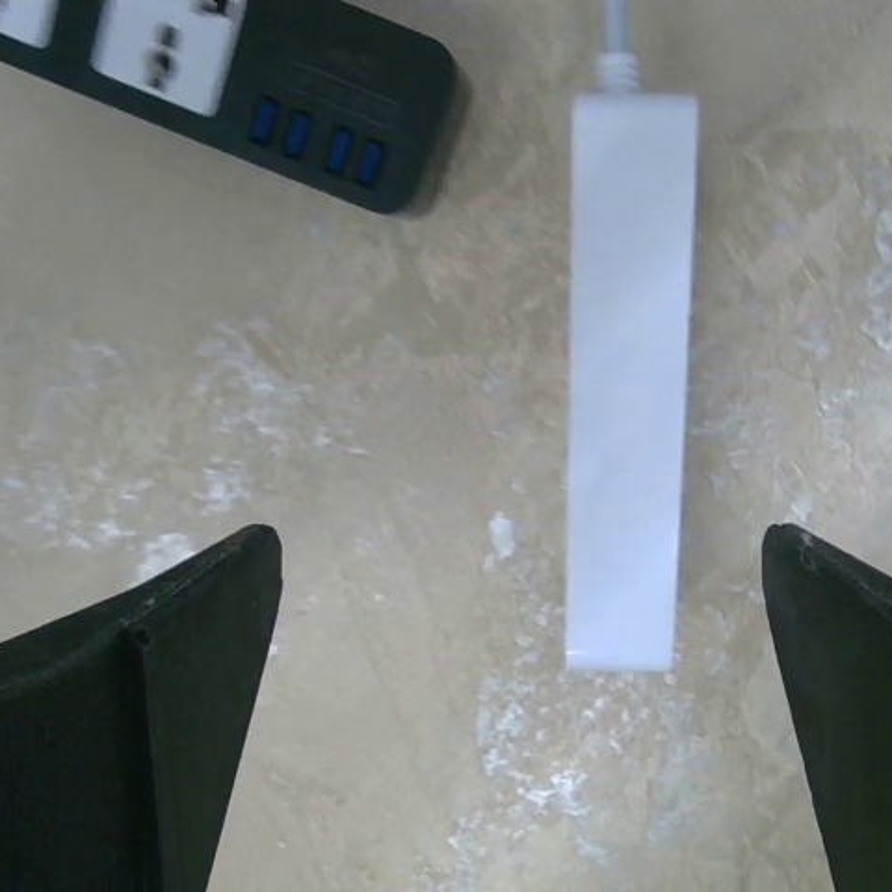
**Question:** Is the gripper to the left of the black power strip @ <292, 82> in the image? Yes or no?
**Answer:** no

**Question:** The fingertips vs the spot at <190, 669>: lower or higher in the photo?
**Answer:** higher

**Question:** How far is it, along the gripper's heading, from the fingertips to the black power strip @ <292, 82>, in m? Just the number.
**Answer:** 0.135

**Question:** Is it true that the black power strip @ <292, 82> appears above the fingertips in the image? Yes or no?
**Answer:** yes

